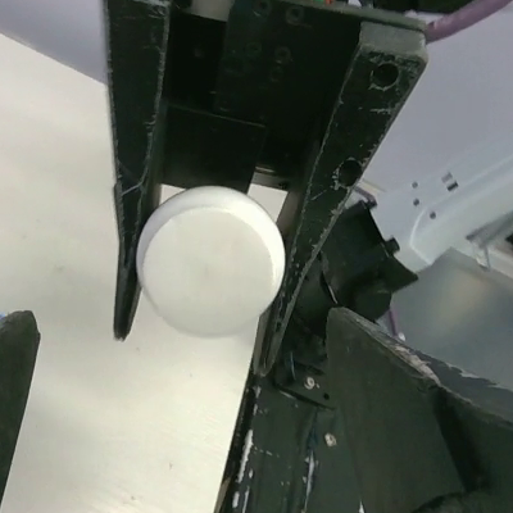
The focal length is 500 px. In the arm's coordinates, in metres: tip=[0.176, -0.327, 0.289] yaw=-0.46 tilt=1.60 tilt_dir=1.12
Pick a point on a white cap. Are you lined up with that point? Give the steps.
White cap: at (209, 249)
Where the gripper would land if lowered vertically: (179, 318)
Error right in the picture ≈ 0.004 m
Error up in the picture ≈ 0.012 m
Picture right, in the arm's axes = (cos(yaw), sin(yaw)) = (cos(-0.46), sin(-0.46)) = (0.896, -0.444)
Picture up, in the arm's axes = (-sin(yaw), cos(yaw)) = (0.444, 0.896)
Move = error right × picture right + error up × picture up = 0.004 × (0.896, -0.444) + 0.012 × (0.444, 0.896) = (0.009, 0.009) m
Goal = tip + move = (0.176, -0.327) + (0.009, 0.009) = (0.185, -0.318) m
Length of the move = √(0.009² + 0.009²) = 0.013 m
Lined up (within 0.02 m)? 0.013 < 0.02, so yes
